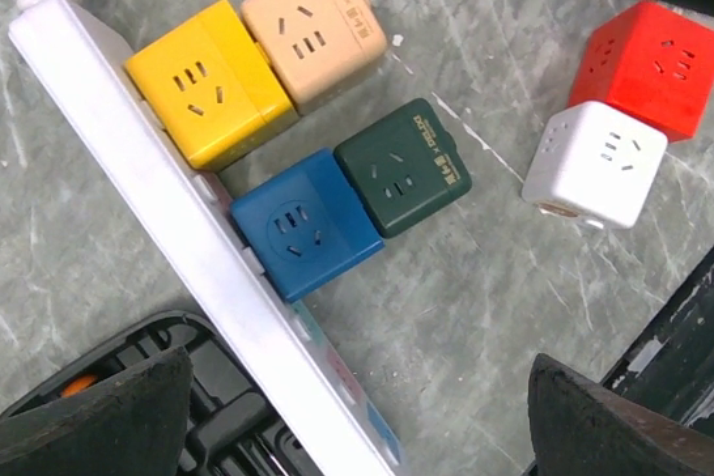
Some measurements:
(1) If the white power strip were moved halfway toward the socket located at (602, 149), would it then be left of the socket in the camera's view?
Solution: yes
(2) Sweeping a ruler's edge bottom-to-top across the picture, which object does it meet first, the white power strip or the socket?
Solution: the socket
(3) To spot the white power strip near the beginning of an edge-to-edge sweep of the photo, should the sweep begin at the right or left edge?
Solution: left
